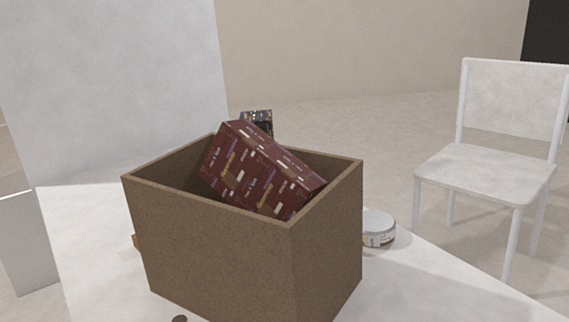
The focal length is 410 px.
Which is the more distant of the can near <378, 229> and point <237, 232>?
The can near <378, 229>.
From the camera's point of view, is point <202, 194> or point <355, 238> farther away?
Point <202, 194>.
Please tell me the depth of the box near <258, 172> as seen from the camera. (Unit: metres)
~0.579 metres.
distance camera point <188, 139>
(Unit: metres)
~1.333 metres.
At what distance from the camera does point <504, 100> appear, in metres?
~1.710 metres.
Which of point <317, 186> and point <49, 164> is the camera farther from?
Point <49, 164>.
